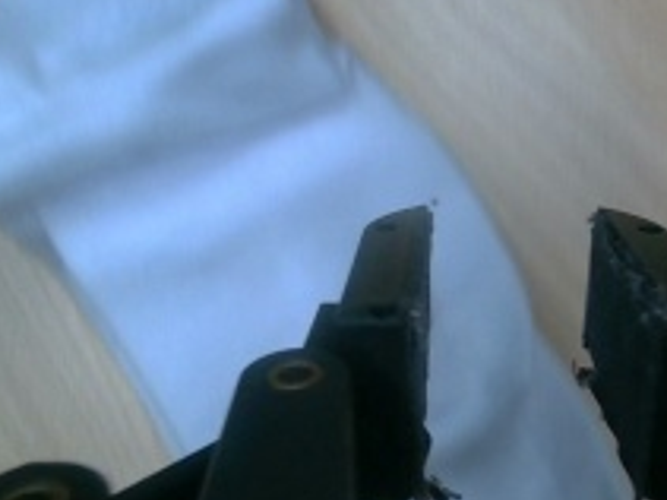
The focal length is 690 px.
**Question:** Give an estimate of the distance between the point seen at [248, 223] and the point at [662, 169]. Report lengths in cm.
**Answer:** 10.5 cm.

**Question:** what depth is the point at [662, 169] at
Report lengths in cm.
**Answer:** 16.5 cm.

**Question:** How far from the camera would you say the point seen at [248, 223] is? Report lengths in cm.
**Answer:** 16.9 cm.

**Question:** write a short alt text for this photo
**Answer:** a black robot gripper over a pale bluish-white cloth on a light wooden surface.

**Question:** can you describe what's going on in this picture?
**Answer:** a pale bluish-white piece of fabric is lying on a light wood-look surface, with some soft folds in it. two black gripper fingers reach in from the bottom and right, with a gap between them. the whole shot is a bit blurry.

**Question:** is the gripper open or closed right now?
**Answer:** it's open

